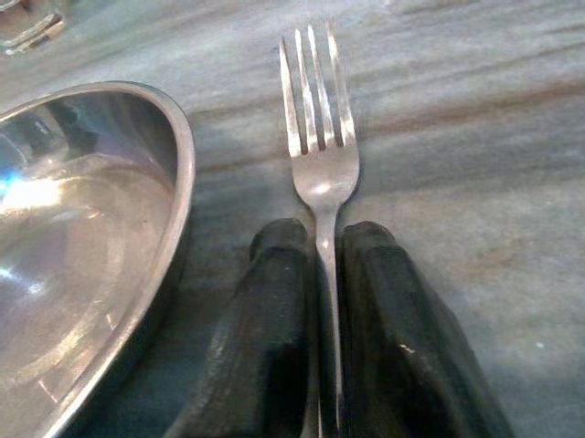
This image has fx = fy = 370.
**distance from camera to the fork at column 326, row 173? Answer in a sentence.**
I'd estimate 120 mm.

**What's the camera's distance to the spot at pixel column 31, row 118? Tell me briefly.**
144 mm from the camera.

**what depth is the spot at pixel column 523, row 186 at
Tell me briefly.**
About 95 mm from the camera.

**Does the spot at pixel column 413, row 259 fall at a range of less than 50 mm from the camera? Return a boolean.**
false

**How far apart, point to point, are the fork at column 326, row 173 and the spot at pixel column 83, row 323? Tell me briefly.**
Best guess: 87 mm.

**Between the spot at pixel column 31, row 118 and the spot at pixel column 523, row 186, what's the distance? Answer in a sentence.**
I get 171 mm.

**How far is the spot at pixel column 413, row 259 located from the spot at pixel column 202, row 297? Answer in a sentence.**
My estimate is 57 mm.

**For this image, determine the depth of the spot at pixel column 404, row 176. Tell me briefly.**
107 mm or so.

